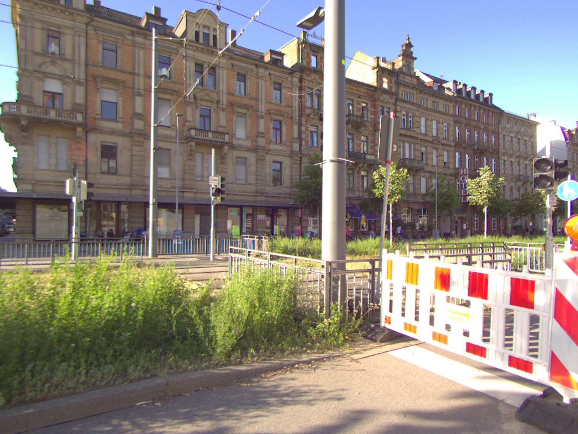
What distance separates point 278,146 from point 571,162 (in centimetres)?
6810

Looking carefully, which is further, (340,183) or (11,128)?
(11,128)

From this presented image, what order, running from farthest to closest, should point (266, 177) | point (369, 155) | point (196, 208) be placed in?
1. point (369, 155)
2. point (266, 177)
3. point (196, 208)

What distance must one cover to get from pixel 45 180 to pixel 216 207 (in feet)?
42.1

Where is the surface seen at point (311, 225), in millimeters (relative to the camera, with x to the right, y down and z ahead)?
(2348, 820, 37117)

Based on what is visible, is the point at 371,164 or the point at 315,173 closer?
the point at 315,173

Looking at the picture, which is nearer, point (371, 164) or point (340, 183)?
point (340, 183)

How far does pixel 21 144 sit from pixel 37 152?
42.8 inches

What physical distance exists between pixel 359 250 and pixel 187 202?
1648 cm

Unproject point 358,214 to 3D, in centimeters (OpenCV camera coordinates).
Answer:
(755, -28, 3959)

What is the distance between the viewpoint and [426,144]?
47.8m

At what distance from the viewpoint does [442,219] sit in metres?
51.4

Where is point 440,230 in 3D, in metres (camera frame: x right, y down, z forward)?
(17.02, 1.49, 41.27)

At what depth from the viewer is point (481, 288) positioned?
3.69m

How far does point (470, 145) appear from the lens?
53680mm

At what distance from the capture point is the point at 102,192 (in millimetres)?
26050

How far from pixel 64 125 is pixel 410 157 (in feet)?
119

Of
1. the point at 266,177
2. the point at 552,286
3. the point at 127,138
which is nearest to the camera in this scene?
the point at 552,286

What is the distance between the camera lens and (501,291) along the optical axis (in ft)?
11.6

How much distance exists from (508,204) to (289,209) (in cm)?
3642

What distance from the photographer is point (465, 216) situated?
173 feet

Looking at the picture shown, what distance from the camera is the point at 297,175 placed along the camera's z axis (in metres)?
36.2

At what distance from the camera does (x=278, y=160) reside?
3515cm
